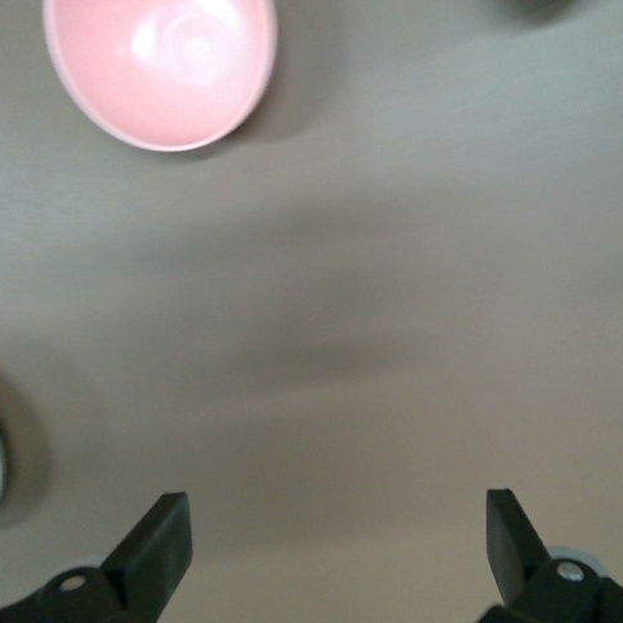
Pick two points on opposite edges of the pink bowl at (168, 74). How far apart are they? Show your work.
True size ≈ 12.9 cm
Edge pixels: (59, 75), (269, 75)
Size in the image = 269 − 59 = 210 px
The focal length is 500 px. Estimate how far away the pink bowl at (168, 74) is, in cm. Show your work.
Distance from the camera = focal length × true size ÷ size in the image = 500 × 12.9 ÷ 210 = 30.7 cm
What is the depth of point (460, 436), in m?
0.413
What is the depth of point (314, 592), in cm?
47.1
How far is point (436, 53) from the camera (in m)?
0.332
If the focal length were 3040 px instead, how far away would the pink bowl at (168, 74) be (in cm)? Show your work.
Distance from the camera = focal length × true size ÷ size in the image = 3040 × 12.9 ÷ 210 = 186.7 cm
